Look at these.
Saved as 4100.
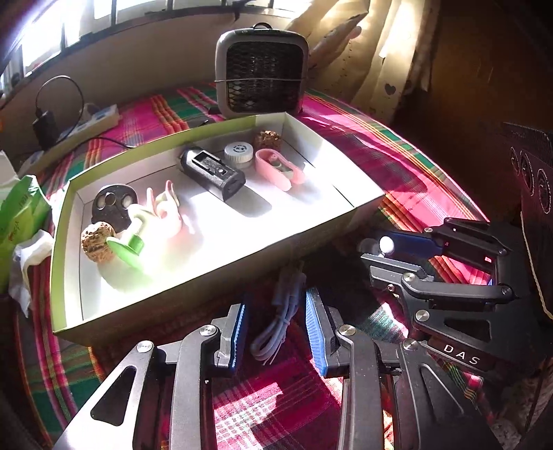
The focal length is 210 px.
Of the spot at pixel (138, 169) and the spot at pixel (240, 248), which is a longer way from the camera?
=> The spot at pixel (138, 169).
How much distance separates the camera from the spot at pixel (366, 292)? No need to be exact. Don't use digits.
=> One hundred thirty-six millimetres.
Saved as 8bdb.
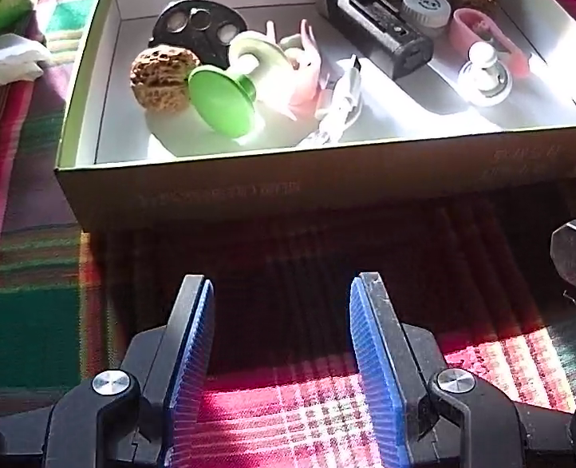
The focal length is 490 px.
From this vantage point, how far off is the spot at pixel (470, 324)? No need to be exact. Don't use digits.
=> One hundred sixty millimetres.
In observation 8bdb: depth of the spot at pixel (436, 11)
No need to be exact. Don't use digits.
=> Two hundred thirty millimetres.
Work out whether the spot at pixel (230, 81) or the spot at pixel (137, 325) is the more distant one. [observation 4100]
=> The spot at pixel (230, 81).
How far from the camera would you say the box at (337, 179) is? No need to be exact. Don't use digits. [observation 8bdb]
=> One hundred sixty-three millimetres.
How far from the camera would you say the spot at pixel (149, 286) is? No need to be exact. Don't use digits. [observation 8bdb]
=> One hundred sixty-four millimetres.
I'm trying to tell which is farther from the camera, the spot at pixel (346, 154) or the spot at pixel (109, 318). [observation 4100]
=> The spot at pixel (346, 154).
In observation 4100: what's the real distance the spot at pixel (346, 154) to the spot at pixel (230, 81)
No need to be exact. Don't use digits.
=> One hundred seventy millimetres.
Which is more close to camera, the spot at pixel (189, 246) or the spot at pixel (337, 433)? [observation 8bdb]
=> The spot at pixel (337, 433).
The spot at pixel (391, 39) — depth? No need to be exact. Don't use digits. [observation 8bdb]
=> Two hundred fourteen millimetres.
